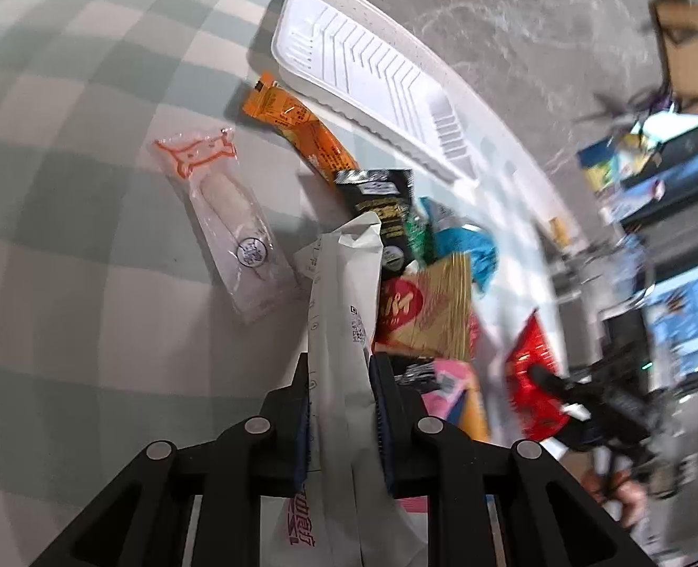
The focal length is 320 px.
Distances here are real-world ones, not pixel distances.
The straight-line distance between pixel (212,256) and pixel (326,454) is 0.13 m.
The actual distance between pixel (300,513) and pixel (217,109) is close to 0.24 m.
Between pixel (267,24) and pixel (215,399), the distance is 0.37 m.
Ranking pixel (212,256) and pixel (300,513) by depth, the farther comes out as pixel (212,256).
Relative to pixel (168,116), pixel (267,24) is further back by 0.10 m.
